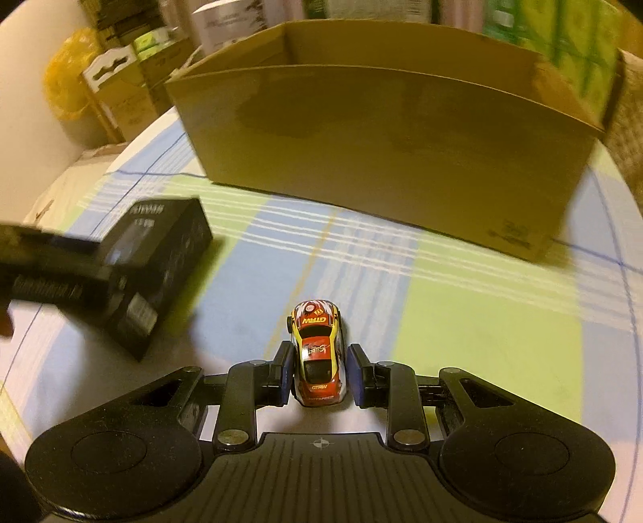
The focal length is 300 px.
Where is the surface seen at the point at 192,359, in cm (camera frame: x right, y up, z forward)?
(-8.8, -5.5, 18.8)

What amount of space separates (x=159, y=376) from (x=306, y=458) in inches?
6.87

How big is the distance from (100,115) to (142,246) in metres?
1.344

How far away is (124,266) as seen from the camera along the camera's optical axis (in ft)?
0.518

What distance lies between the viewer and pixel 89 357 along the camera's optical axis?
0.195m

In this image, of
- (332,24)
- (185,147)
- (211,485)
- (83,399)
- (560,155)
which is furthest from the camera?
(185,147)

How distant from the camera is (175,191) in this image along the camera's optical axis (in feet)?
0.991

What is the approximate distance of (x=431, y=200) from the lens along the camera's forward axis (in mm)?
200

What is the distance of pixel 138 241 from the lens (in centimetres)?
17.3

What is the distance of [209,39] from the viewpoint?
0.385m

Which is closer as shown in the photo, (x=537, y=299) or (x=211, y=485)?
(x=211, y=485)

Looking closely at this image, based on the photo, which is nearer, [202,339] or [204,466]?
[204,466]

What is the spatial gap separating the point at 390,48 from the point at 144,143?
39.3cm

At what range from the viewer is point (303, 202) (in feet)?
0.857

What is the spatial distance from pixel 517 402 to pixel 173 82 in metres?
0.300

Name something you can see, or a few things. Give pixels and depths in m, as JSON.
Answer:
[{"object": "toy car", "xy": [318, 356], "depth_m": 0.132}, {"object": "carton", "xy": [386, 153], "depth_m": 0.183}]

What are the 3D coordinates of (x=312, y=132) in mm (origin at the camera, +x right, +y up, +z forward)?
(-6, 102, 194)

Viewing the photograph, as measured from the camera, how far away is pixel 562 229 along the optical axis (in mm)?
212
